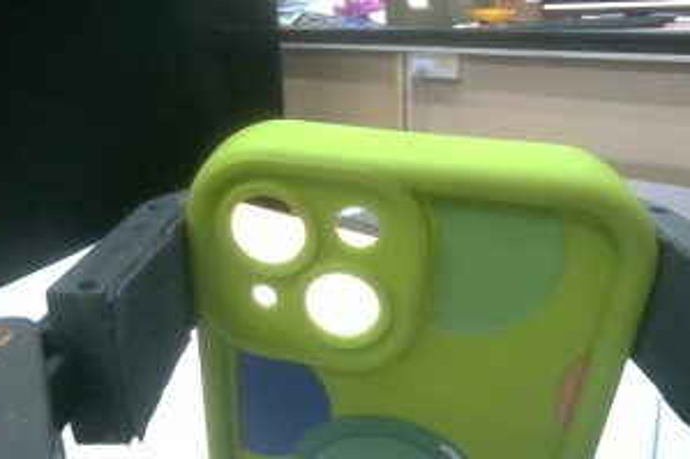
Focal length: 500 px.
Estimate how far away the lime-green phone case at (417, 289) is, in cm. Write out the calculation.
True span: about 7.6 cm
Edges: (194, 289), (647, 289)
Span in pixels = 647 - 194 = 453 px
Depth = focal length * true span / span in pixels = 500 * 7.6 / 453 = 8.4 cm
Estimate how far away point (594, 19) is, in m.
1.63
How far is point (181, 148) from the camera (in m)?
1.56
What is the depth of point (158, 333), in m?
0.08
